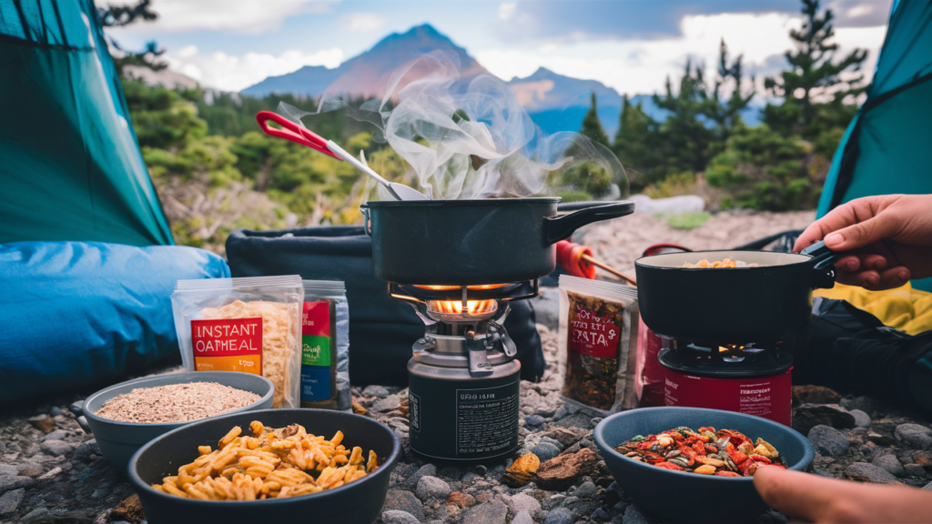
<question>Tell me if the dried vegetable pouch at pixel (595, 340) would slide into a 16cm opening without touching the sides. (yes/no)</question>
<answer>Yes</answer>
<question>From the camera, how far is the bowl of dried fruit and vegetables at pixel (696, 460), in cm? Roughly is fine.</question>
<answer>52</answer>
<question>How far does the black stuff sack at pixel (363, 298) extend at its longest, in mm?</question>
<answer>442</answer>
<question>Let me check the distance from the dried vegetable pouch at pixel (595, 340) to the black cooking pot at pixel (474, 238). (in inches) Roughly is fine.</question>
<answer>10</answer>
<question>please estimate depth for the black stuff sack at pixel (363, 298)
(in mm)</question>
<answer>891</answer>
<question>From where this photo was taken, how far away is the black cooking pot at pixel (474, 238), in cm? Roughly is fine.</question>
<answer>58</answer>
